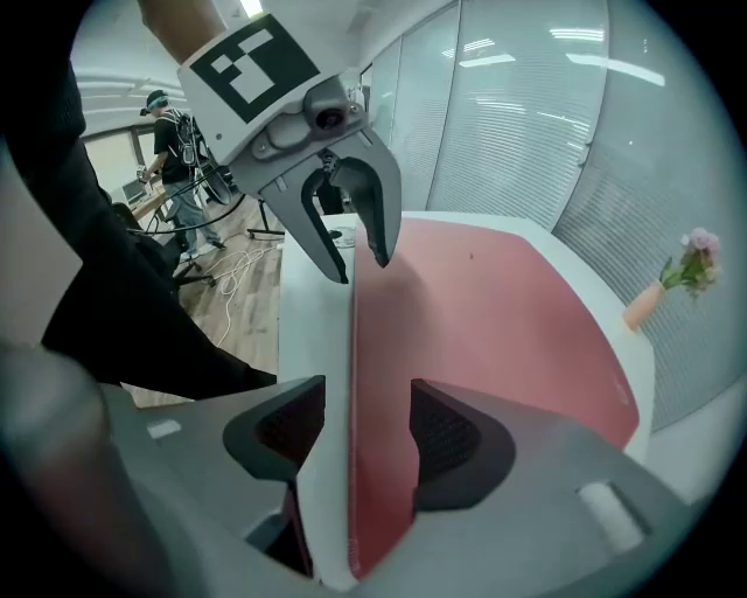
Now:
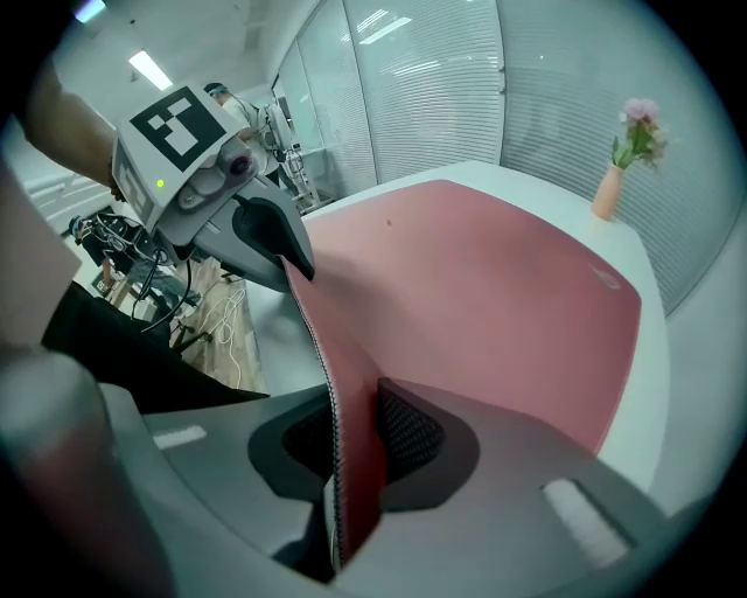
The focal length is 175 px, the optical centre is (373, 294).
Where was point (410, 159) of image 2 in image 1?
[467, 191]
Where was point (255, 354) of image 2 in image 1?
[249, 316]
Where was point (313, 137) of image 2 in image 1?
[384, 134]
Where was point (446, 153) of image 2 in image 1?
[503, 200]
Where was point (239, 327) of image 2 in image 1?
[245, 285]
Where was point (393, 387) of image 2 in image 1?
on the gripper
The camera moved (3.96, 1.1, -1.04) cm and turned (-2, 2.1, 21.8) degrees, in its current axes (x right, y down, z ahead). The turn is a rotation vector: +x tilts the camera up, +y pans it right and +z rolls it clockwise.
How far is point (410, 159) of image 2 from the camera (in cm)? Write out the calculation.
Same point in image 1: (467, 191)
Lens distortion: too large to triangulate
Estimated depth ≈ 104.3 cm
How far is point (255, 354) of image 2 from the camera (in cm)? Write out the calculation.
Same point in image 1: (249, 316)
Lens distortion: too large to triangulate
Estimated depth ≈ 92.0 cm
